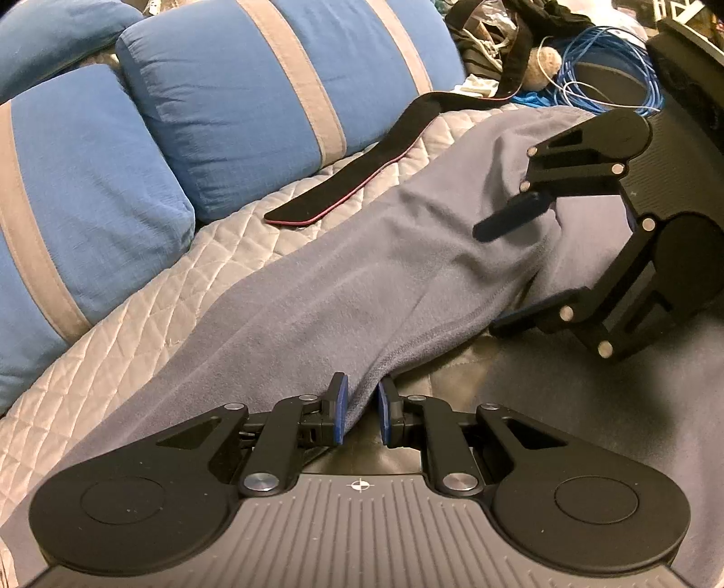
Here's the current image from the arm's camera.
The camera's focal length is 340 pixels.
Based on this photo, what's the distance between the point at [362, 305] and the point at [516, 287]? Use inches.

3.9 in

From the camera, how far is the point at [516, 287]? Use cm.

19.3 cm

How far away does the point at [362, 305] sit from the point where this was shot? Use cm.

20.8 cm

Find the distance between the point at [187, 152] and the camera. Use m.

0.330 m

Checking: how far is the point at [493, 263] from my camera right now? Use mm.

207 mm

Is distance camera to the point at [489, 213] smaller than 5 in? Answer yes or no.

No

